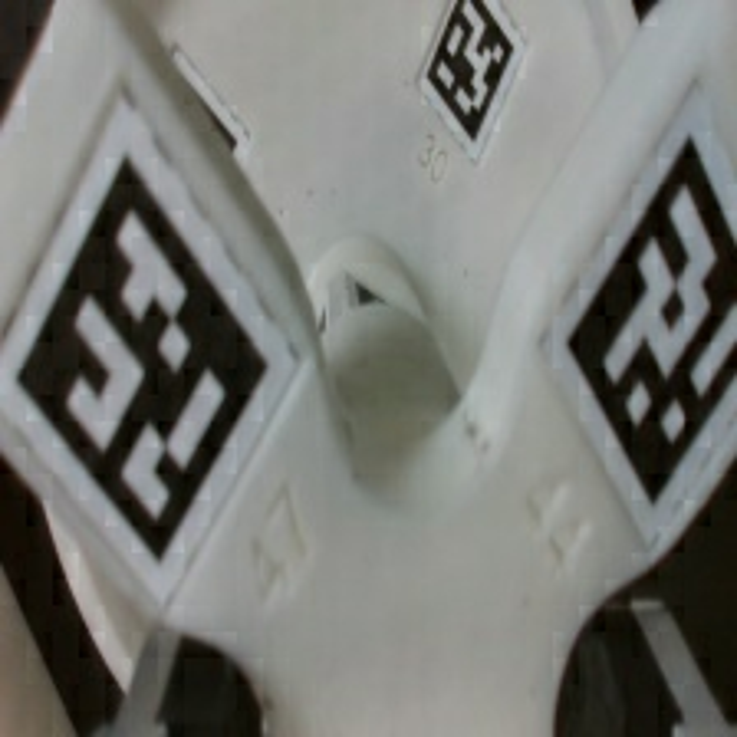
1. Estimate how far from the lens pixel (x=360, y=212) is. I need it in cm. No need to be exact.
Roughly 17 cm from the viewpoint.
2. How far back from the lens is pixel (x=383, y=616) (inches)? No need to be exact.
3 in, roughly.
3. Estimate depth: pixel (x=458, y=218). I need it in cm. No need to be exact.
18 cm or so.
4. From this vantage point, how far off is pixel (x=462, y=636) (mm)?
Its depth is about 71 mm.
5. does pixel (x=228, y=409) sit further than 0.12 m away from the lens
no
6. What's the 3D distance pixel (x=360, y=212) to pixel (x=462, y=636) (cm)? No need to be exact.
roughly 11 cm
